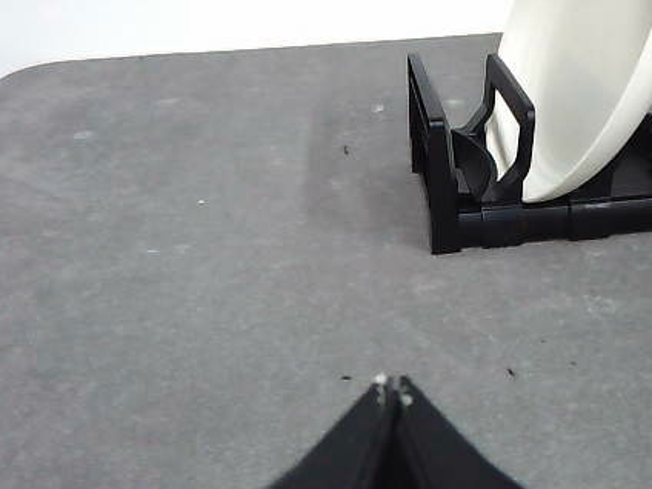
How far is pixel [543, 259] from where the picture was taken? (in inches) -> 14.6in
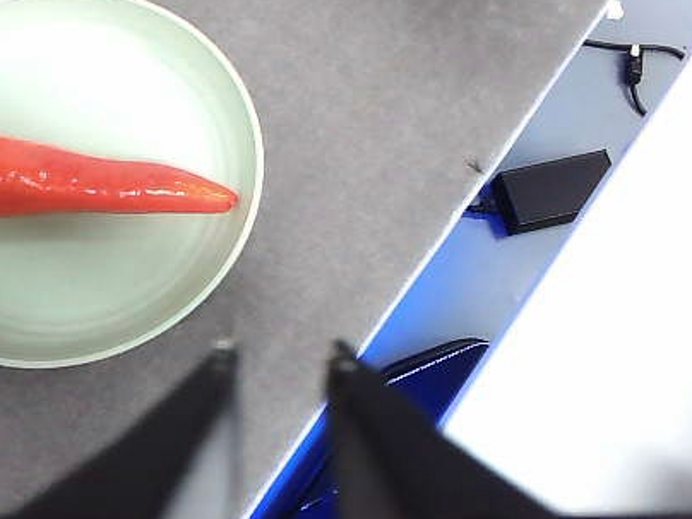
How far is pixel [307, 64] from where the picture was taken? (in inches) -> 16.8in
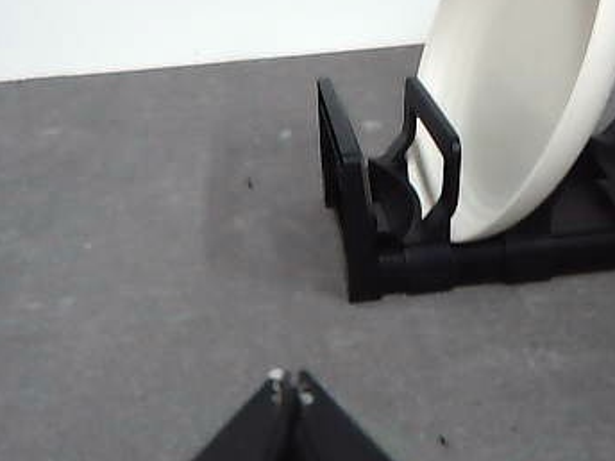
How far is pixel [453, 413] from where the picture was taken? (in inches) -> 12.9in
